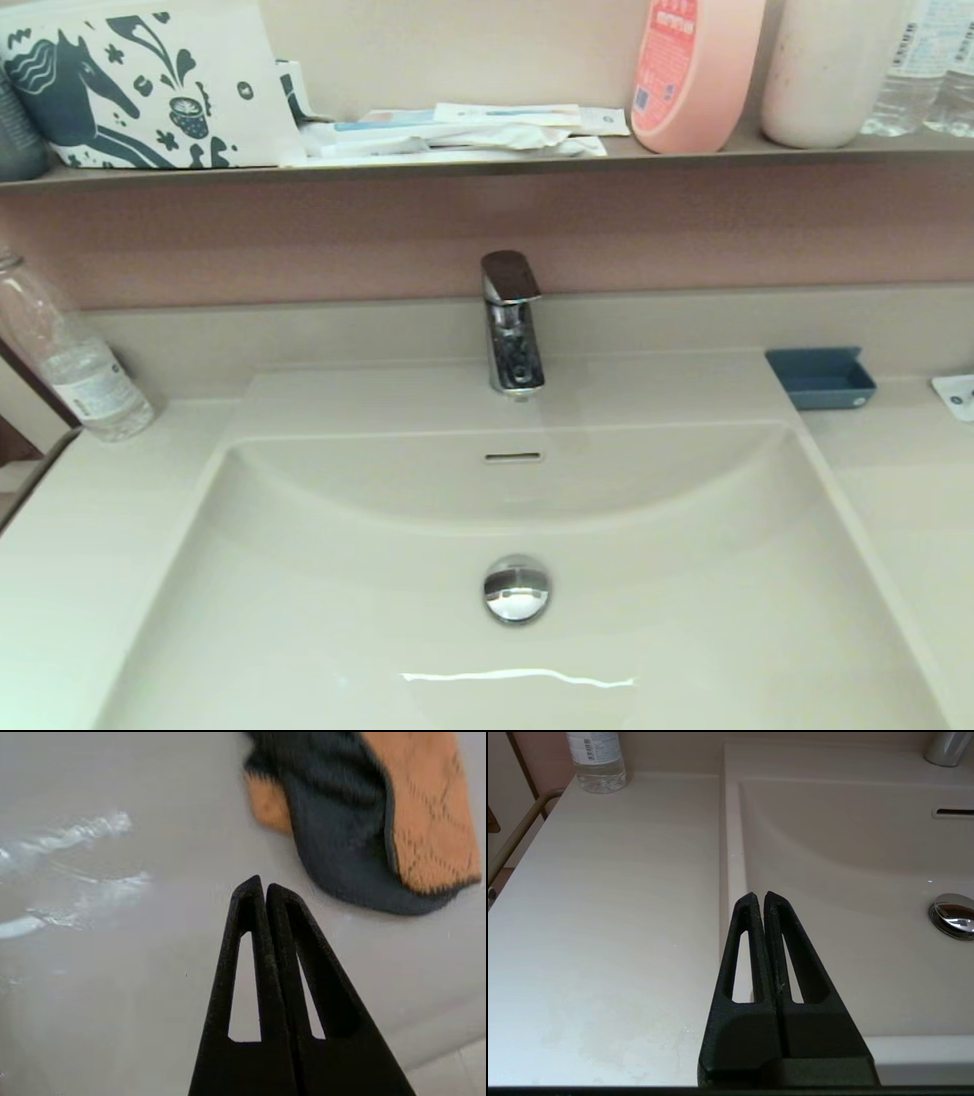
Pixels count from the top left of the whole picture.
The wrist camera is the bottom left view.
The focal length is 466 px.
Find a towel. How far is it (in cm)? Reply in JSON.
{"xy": [356, 790], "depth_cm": 23.9}
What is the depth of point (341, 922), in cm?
26.4
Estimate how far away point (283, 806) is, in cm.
25.4
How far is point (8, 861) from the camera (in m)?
0.241
